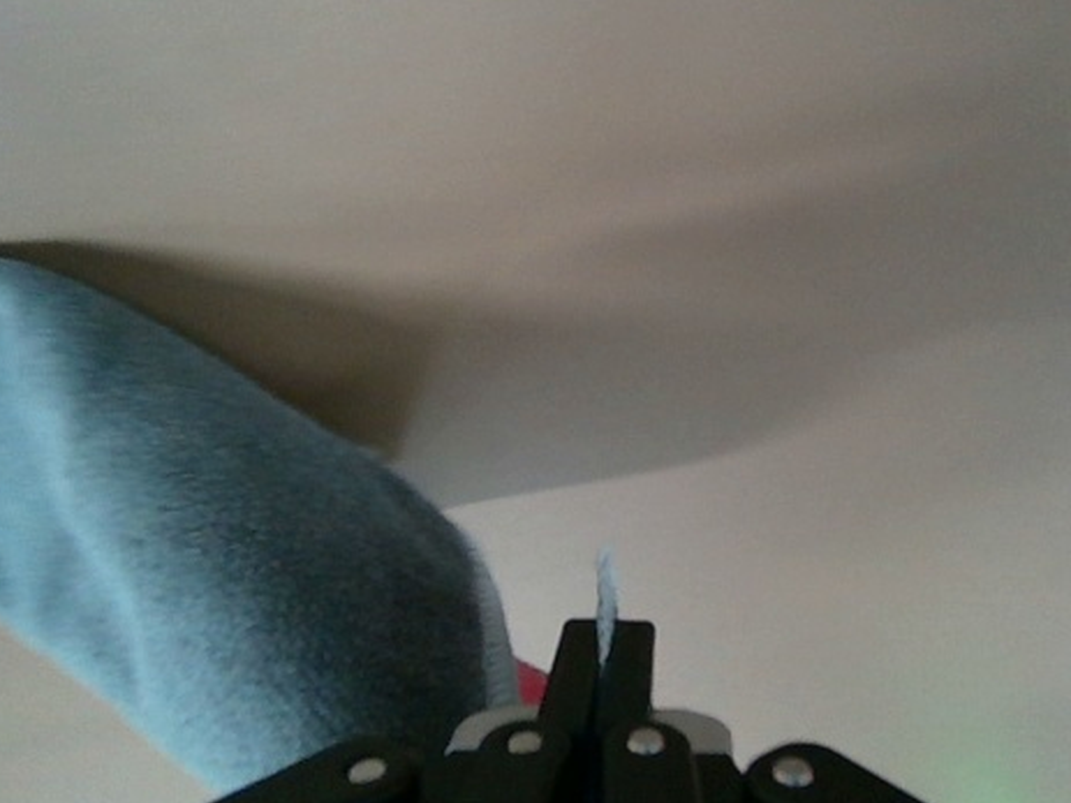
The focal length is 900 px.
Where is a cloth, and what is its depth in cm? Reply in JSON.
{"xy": [216, 563], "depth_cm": 17.3}
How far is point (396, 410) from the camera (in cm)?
25.4
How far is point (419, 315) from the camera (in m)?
0.237
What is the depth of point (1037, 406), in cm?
28.4
